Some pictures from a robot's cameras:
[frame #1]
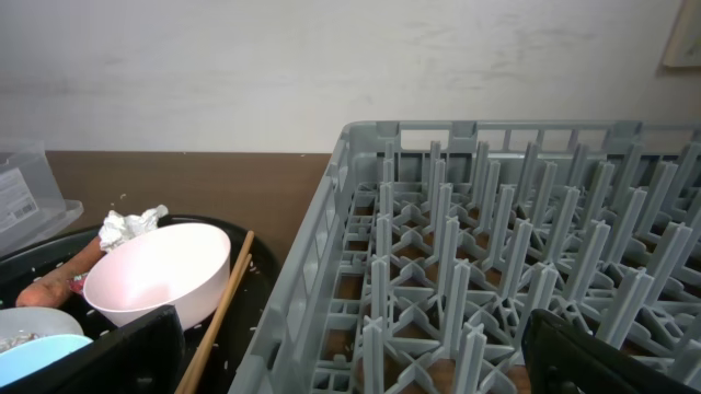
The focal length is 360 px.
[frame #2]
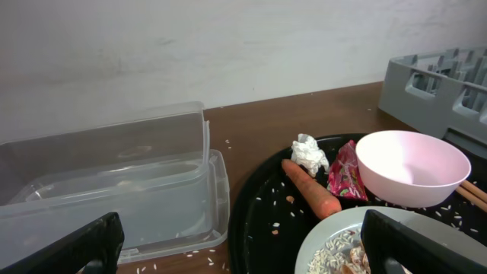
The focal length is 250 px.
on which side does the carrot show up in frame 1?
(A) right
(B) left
(B) left
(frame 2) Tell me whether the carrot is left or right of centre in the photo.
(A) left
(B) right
(B) right
